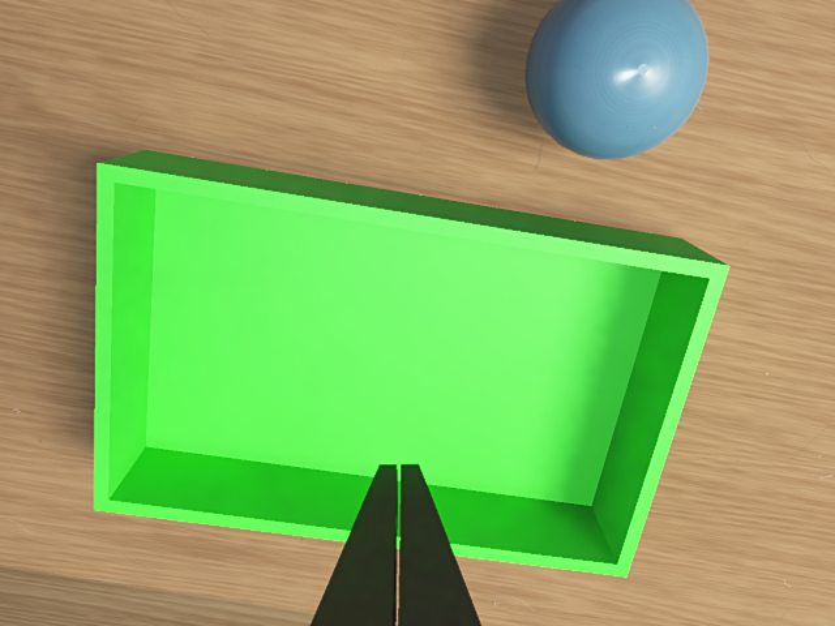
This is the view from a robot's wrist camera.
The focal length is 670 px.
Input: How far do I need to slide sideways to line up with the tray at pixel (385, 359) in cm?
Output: 0.8 cm to the left
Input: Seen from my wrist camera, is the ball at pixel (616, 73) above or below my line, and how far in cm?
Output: 10.4 cm up
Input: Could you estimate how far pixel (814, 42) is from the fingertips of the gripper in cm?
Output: About 25.8 cm
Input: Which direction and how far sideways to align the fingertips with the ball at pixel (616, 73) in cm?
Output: 7.3 cm to the right
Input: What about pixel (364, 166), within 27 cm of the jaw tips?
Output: Yep
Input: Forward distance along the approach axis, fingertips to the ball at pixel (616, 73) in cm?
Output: About 8.2 cm
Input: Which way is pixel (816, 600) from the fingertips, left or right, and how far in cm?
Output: 23.7 cm to the right
